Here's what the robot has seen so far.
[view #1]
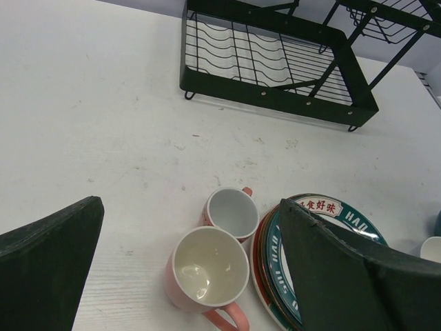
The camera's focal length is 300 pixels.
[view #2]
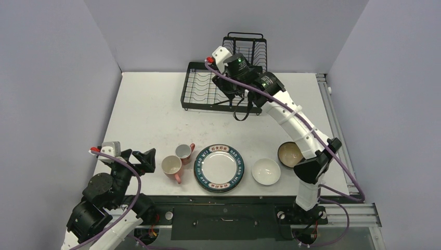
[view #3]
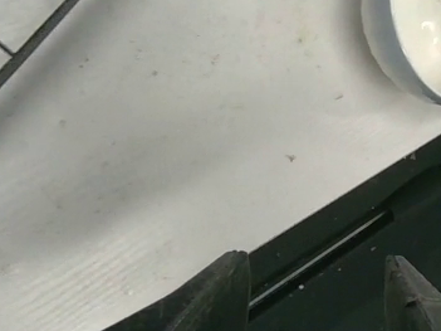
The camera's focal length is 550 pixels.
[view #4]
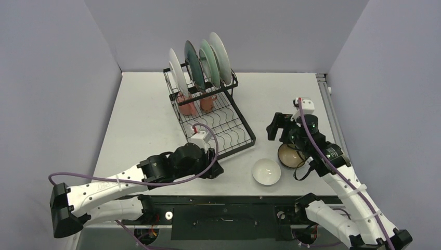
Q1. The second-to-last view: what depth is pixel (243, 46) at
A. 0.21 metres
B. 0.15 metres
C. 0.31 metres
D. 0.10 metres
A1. C

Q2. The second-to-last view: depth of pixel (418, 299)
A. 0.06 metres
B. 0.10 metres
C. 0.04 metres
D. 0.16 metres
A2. B

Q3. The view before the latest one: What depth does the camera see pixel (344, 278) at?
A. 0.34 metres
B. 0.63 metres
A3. A

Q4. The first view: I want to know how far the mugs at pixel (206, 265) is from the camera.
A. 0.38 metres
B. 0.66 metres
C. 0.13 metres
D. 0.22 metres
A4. A

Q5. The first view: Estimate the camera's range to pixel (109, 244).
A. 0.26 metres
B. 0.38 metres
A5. B

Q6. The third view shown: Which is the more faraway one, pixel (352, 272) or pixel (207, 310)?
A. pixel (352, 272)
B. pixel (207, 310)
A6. A

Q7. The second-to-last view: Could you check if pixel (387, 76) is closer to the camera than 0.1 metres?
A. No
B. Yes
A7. A

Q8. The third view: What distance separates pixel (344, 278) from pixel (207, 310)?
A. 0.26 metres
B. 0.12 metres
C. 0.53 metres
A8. A

